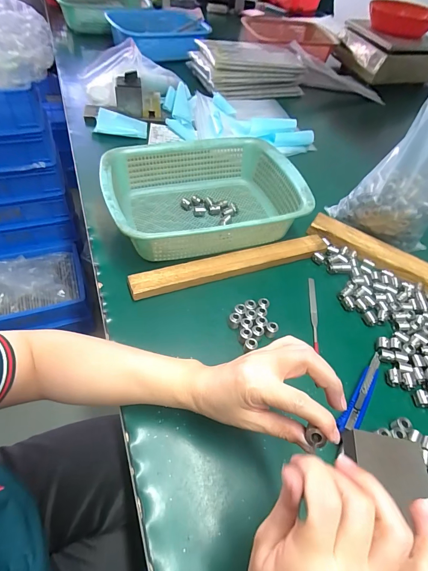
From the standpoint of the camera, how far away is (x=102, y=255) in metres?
0.46

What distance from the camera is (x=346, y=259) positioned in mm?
499

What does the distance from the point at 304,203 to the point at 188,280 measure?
0.666 ft

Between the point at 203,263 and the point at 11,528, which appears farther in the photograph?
the point at 203,263

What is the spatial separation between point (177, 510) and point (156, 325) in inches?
8.18

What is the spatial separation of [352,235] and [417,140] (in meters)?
0.15

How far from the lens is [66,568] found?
1.041 ft

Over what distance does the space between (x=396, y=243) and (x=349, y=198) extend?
10.9cm

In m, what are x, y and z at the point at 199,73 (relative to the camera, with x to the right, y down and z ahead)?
(-0.039, -0.544, 0.882)

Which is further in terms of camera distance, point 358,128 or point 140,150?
point 358,128

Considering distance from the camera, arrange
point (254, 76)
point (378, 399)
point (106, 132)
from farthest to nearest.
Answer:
point (254, 76)
point (106, 132)
point (378, 399)

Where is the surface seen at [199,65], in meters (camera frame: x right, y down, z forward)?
(-0.039, -0.554, 0.869)

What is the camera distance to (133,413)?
0.32 metres

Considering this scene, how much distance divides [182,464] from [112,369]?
11.8 centimetres

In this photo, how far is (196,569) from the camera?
0.781 feet

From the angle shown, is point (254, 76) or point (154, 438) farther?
point (254, 76)

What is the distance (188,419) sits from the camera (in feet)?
1.05

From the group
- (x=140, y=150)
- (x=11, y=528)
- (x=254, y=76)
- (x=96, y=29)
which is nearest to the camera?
(x=11, y=528)

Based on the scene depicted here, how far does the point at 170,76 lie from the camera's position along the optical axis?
0.79m

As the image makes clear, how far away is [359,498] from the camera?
0.524 ft

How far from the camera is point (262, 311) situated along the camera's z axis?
0.41 m

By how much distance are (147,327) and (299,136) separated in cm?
58.2

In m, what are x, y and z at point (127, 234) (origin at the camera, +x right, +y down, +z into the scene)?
(-0.107, -0.058, 0.390)
